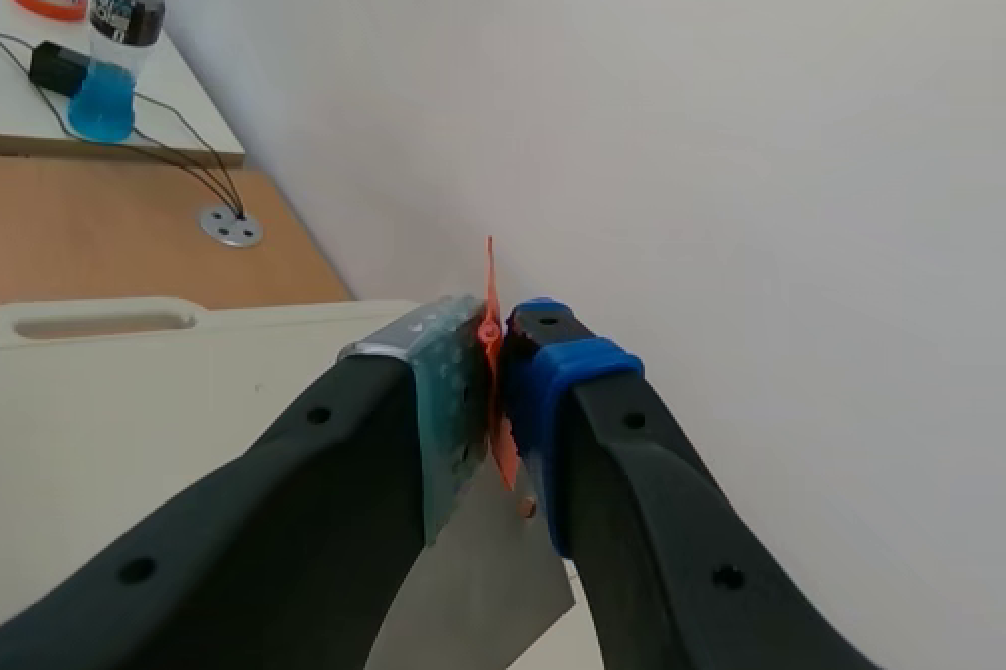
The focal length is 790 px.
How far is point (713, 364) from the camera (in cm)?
67.6
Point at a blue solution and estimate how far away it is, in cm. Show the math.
Pixel: (103, 115)
Edge pixels: (101, 63), (101, 141)
Apparent size = 141 - 63 = 78 px
True size ≈ 9.0 cm
Distance from the camera = focal length * true size / apparent size = 790 * 9.0 / 78 = 91.2 cm
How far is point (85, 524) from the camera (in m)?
0.388
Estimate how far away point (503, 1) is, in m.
0.778
